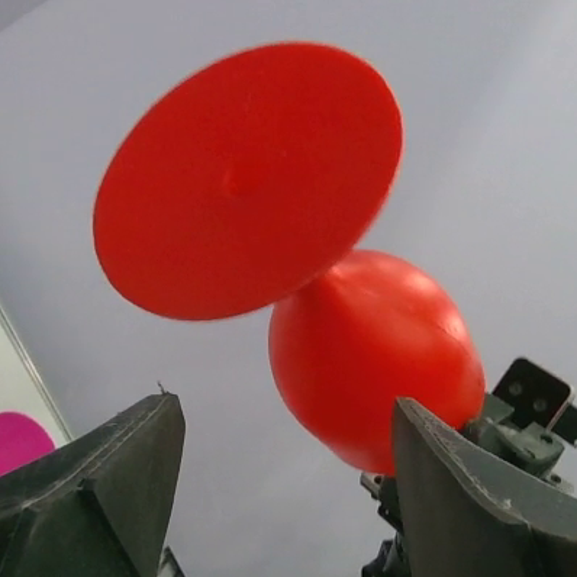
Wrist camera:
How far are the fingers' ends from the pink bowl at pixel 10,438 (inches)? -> Close to 15.5in.
